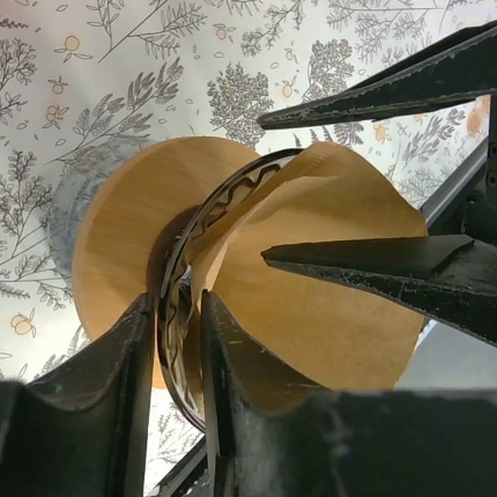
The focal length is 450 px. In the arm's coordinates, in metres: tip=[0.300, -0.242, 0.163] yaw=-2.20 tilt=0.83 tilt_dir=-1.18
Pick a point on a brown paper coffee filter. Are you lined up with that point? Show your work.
Brown paper coffee filter: pixel (343, 336)
Going straight down, the gripper lands at: (115, 270)
Gap right in the picture ≈ 0.077 m
Gap up in the picture ≈ -0.026 m
Picture right, in the arm's axes = (cos(yaw), sin(yaw)) = (cos(-2.20), sin(-2.20)) = (-0.589, -0.808)
Picture up, in the arm's axes = (-sin(yaw), cos(yaw)) = (0.808, -0.589)
Move = gap right × picture right + gap up × picture up = 0.077 × (-0.589, -0.808) + (-0.026) × (0.808, -0.589) = (-0.066, -0.047) m
Goal = tip + move = (0.300, -0.242) + (-0.066, -0.047) = (0.234, -0.289) m
Distance to move = √((-0.066)² + (-0.047)²) = 0.081 m
Lined up (within 0.02 m)? 0.081 ≥ 0.02, so no
